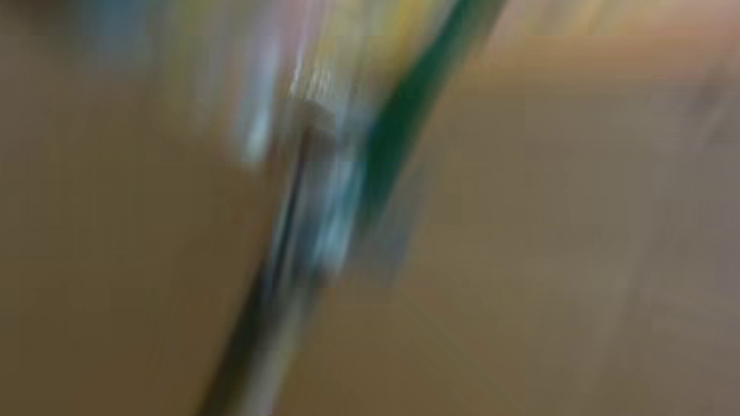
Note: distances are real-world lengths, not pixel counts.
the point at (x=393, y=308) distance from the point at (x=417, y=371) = 6.0 cm
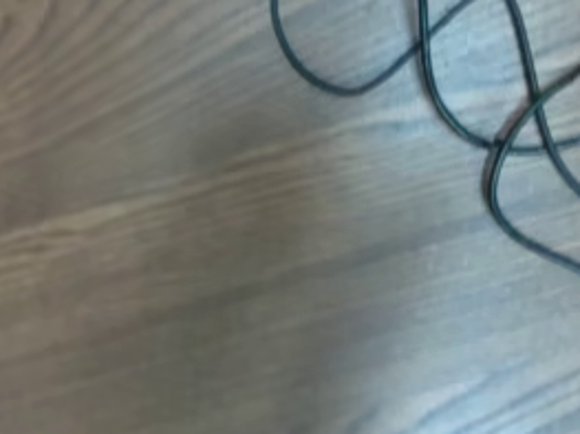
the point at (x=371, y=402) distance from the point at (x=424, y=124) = 16.5 cm
